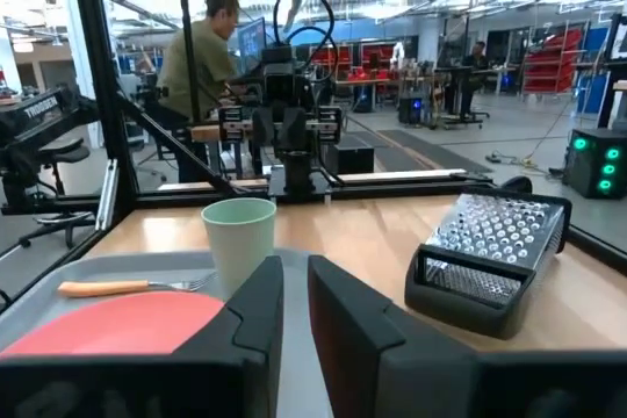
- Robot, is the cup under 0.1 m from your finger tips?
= nope
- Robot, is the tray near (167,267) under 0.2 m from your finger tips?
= nope
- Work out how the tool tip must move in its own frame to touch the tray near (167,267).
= left: 0.142 m, down: 0.198 m, forward: 0.355 m
